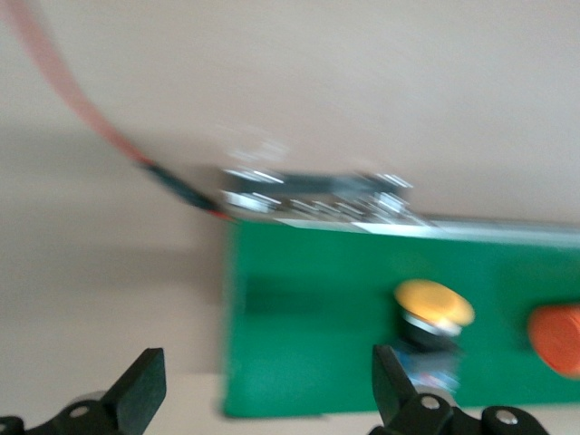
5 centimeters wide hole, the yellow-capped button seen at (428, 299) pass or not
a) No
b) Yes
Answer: b
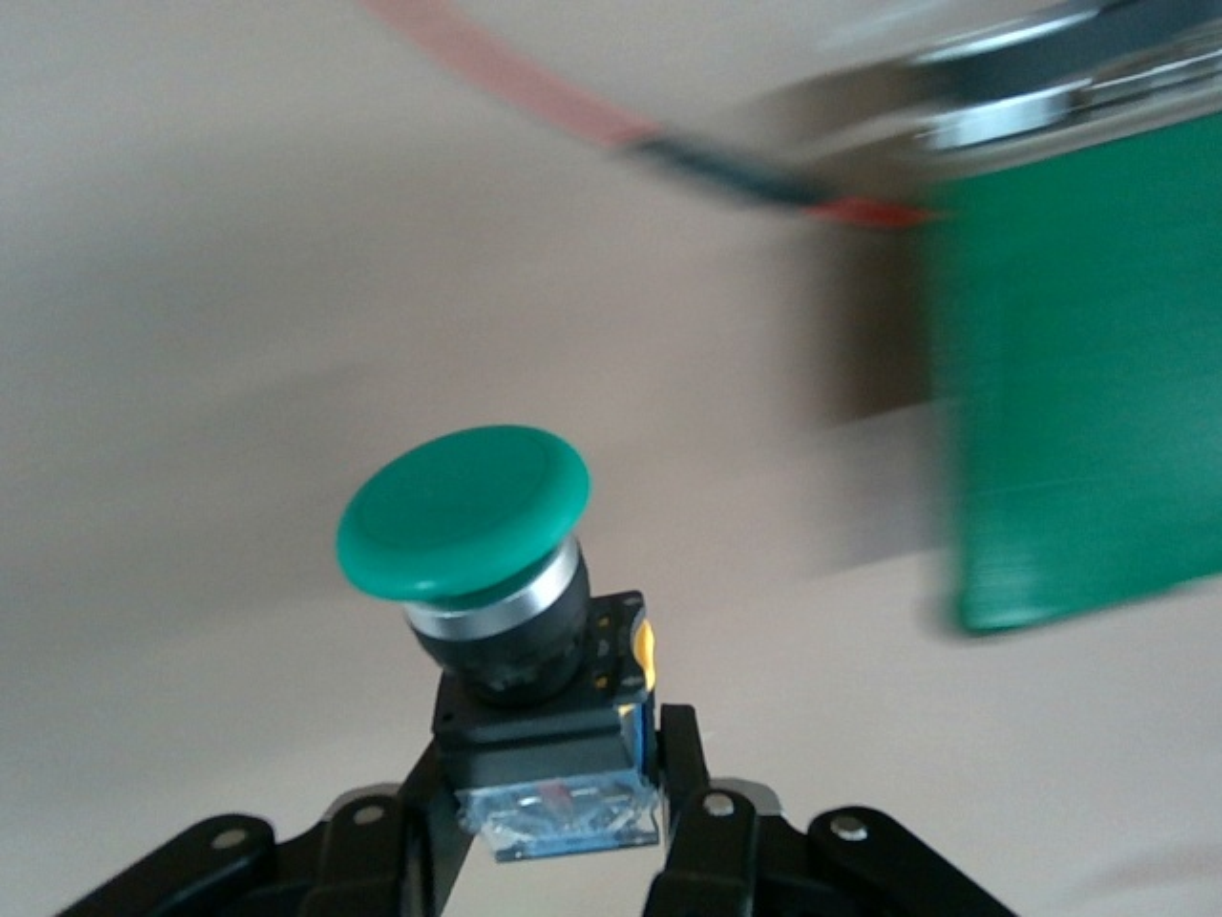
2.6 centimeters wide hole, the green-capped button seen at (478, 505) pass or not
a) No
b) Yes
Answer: a
